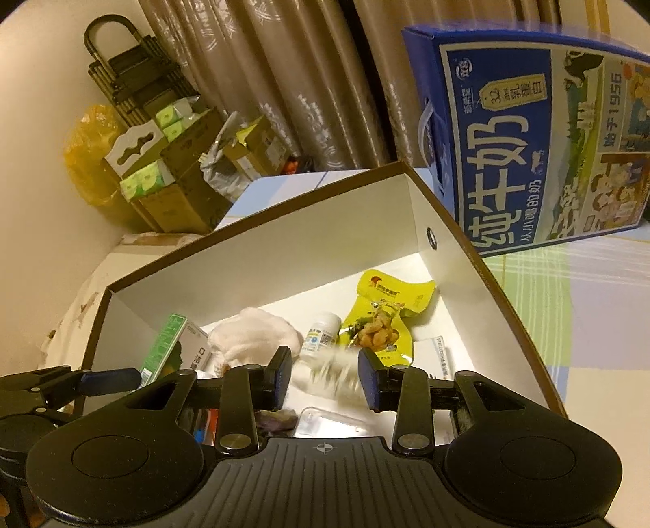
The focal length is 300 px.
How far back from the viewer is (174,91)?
1383 millimetres

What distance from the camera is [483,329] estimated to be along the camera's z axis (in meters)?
0.184

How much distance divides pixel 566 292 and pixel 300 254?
0.277 metres

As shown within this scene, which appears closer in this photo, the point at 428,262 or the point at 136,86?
the point at 428,262

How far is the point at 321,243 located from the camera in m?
0.294

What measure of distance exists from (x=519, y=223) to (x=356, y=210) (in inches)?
6.45

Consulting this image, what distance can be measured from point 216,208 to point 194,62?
101.8 centimetres

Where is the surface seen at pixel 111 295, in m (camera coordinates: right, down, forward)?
(-0.245, 0.018, 0.288)

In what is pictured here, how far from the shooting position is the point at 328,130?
144.1cm

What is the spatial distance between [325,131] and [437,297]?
142.2 centimetres

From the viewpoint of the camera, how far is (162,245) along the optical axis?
1.144m

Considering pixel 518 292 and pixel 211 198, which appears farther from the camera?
pixel 211 198

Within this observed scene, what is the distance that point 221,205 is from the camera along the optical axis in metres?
1.145

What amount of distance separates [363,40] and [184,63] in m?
1.075

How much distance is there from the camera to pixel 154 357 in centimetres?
27.7

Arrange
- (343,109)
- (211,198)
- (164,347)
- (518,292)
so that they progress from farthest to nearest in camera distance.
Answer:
(343,109) > (211,198) > (164,347) > (518,292)

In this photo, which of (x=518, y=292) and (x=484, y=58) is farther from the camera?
(x=518, y=292)

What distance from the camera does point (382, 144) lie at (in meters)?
1.310

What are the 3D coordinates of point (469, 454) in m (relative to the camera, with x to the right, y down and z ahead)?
(0.029, 0.035, 0.049)

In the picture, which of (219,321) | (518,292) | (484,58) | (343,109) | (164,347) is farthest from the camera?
(343,109)

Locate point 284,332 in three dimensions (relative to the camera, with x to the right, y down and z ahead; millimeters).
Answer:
(-39, 50, 291)

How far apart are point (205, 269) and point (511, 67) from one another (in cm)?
32.1

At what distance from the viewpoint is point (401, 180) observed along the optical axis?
0.830 ft
